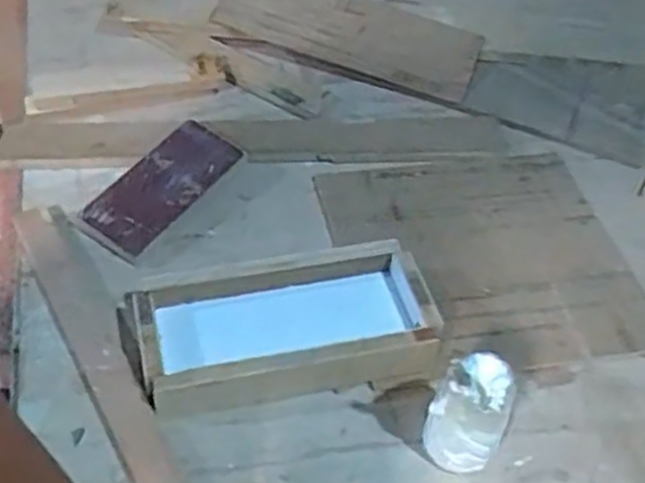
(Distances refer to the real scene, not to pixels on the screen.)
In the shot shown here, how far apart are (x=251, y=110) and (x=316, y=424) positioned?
0.441 meters

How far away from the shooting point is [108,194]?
84.2 cm

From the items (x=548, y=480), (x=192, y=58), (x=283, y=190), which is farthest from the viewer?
(x=192, y=58)

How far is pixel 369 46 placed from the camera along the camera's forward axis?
1.066 meters

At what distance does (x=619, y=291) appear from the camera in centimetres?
82.7

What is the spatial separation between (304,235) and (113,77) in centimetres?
35.1

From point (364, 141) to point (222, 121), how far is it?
180 mm

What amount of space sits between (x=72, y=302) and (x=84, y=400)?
4.46 inches

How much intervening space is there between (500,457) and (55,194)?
548mm

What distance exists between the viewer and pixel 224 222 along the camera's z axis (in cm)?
86.8

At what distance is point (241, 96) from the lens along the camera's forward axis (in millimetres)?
991

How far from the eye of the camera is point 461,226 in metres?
0.885

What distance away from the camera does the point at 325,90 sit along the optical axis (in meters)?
1.015

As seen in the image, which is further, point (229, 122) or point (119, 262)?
point (229, 122)

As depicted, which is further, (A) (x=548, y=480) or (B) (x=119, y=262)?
(B) (x=119, y=262)

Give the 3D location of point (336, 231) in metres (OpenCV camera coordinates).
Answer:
(0.015, -0.012, 0.874)

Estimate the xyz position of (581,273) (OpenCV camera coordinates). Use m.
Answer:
(0.277, 0.034, 0.849)

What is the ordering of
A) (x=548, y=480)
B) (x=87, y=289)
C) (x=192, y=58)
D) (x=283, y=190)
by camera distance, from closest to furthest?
(x=548, y=480) → (x=87, y=289) → (x=283, y=190) → (x=192, y=58)

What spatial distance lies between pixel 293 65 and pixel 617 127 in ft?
1.414

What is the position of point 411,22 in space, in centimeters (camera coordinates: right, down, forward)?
(12.4, -30.9, 108.4)

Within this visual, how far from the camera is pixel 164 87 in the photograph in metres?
0.965

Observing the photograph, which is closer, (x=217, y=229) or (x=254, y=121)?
(x=217, y=229)

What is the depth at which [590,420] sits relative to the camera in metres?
0.735
